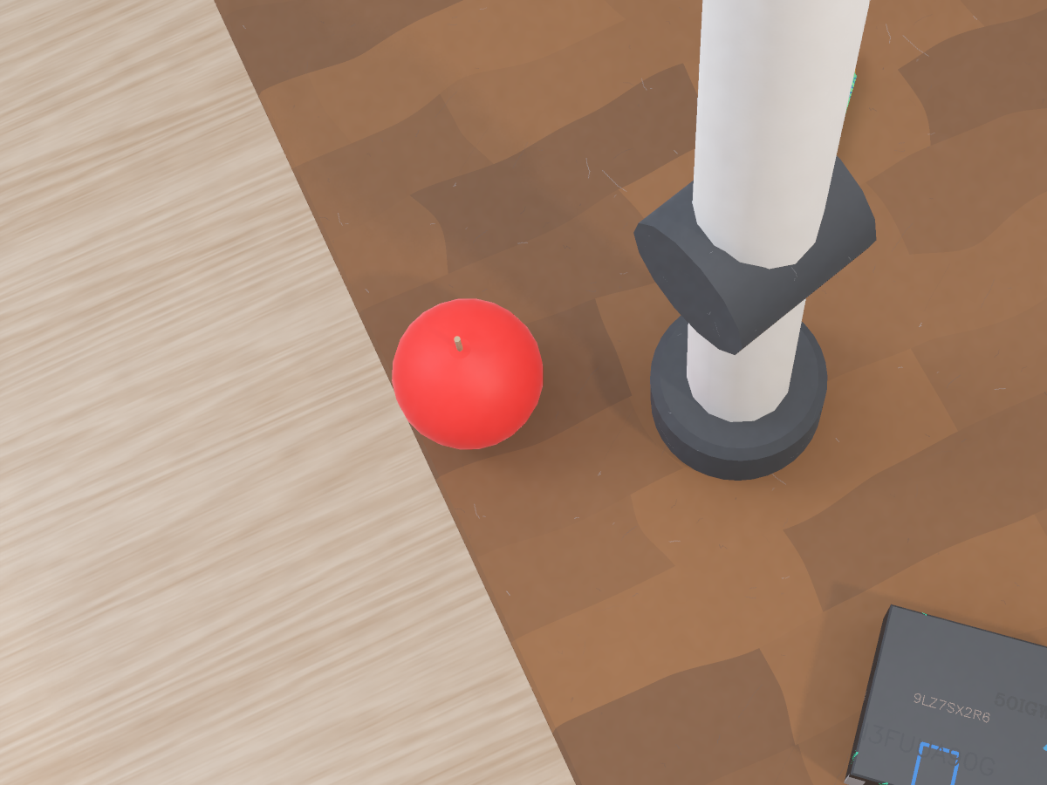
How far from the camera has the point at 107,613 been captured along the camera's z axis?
1.418 m

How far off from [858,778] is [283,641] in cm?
81.1

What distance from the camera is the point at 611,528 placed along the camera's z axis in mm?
722

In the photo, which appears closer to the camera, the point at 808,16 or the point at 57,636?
the point at 808,16

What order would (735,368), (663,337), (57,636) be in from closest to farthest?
(735,368) < (663,337) < (57,636)

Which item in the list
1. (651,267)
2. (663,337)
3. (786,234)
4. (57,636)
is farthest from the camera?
(57,636)

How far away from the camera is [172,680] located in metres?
1.394

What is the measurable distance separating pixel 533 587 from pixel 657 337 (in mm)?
123

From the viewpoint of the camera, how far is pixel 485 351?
2.272 ft

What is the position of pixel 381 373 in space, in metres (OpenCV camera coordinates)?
(-0.122, -0.016, 1.473)

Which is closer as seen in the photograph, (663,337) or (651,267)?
(651,267)

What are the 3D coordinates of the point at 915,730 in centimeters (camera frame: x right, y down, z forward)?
(15.0, 13.0, 65.7)

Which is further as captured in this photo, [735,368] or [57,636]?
[57,636]

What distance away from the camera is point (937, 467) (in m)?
0.720

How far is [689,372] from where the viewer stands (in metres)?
0.691

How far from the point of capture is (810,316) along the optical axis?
29.46 inches

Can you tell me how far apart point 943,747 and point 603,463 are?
0.597 feet

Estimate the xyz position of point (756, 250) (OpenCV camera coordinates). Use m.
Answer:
(0.074, -0.045, 0.543)

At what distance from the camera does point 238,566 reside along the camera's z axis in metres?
1.423

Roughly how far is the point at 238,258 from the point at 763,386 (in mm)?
934

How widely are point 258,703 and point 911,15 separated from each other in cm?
82.5

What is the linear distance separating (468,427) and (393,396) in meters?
0.772

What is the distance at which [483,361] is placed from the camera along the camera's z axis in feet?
2.268
